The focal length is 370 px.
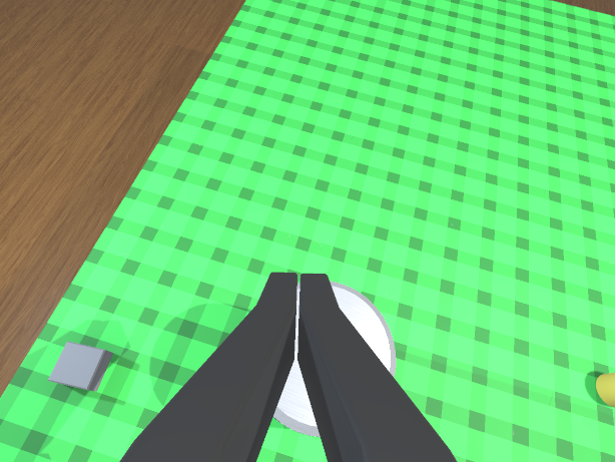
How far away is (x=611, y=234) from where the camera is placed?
0.359 m

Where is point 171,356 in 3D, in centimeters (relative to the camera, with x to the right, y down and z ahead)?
(-10.1, 9.3, 27.5)

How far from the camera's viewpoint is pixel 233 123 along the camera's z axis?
0.379m

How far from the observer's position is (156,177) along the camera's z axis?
0.343 meters

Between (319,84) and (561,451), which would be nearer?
(561,451)

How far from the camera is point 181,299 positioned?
0.295 metres

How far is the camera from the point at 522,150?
397 mm

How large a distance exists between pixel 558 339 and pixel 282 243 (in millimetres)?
242

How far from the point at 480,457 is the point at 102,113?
1254 mm

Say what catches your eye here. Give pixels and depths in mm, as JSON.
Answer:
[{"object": "block", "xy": [81, 366], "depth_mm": 252}]

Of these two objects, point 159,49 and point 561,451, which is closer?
point 561,451

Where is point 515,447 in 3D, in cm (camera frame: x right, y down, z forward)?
(14.9, 15.6, 26.9)

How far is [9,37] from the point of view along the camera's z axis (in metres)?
1.234

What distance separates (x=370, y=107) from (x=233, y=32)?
0.628 feet

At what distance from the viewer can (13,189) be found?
985mm

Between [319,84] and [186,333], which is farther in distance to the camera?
[319,84]

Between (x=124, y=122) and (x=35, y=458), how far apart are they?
106.7cm

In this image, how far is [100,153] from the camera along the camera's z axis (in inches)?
41.73
